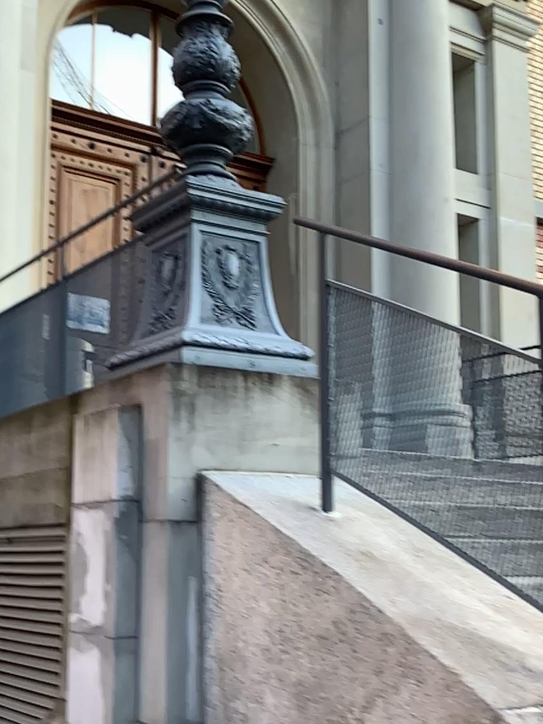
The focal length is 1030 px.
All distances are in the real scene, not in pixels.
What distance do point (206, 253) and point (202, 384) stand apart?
1.93 feet

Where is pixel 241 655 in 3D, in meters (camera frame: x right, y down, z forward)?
(-0.10, 0.93, 3.24)

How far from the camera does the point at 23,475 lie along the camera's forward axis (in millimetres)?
4358

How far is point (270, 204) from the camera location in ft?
13.6

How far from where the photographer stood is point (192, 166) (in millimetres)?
4087

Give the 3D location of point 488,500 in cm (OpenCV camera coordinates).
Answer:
(60, 38, 286)

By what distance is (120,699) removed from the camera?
3.44m

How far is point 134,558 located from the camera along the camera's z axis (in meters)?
3.52

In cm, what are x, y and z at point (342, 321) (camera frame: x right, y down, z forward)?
(24, -14, 345)

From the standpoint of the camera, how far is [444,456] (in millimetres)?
3021

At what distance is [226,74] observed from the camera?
4.28 m

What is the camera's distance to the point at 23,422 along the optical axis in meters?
4.38

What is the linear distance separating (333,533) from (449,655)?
68 centimetres

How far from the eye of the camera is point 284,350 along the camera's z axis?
12.5ft
